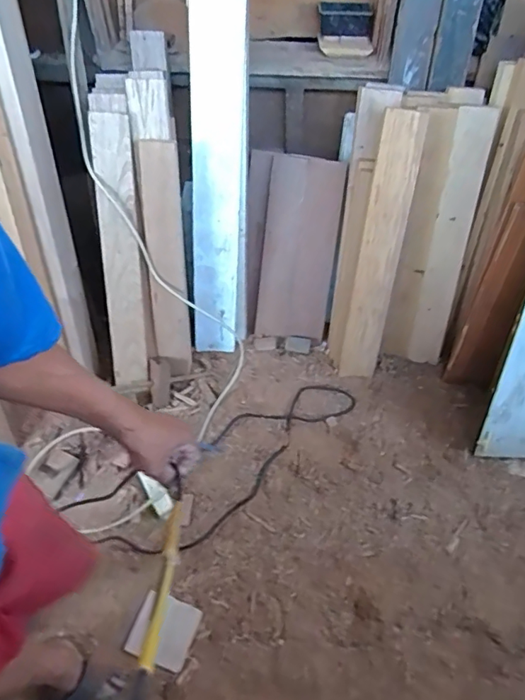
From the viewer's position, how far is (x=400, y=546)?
1.23 m

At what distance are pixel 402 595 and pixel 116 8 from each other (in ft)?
5.25

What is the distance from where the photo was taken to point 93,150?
44.63 inches

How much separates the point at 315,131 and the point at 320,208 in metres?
0.28

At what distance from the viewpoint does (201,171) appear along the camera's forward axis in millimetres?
1258

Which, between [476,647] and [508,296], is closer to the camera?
[476,647]

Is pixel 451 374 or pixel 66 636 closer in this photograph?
pixel 66 636

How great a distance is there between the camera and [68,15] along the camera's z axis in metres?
1.07

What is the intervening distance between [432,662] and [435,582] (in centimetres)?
16.0

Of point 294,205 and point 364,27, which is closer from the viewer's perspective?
point 364,27

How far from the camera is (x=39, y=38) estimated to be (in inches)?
47.47

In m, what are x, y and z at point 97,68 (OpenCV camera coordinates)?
(-0.428, -0.738, 1.209)

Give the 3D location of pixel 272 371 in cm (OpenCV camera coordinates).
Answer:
(3.6, 5.9, 152.7)

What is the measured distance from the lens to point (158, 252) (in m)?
1.27

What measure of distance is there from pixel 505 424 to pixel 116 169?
1.20m

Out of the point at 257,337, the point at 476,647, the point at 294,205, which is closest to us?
the point at 476,647

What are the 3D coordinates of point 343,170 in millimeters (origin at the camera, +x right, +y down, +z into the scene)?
(233, -519, 1314)

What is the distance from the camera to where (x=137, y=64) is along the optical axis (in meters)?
1.20

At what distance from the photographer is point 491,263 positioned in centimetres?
129.2

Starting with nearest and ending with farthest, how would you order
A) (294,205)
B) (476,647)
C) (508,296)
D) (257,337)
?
(476,647), (508,296), (294,205), (257,337)

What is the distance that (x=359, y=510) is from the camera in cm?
127.7

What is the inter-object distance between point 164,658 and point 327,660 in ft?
1.14

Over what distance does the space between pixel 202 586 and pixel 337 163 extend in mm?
1147
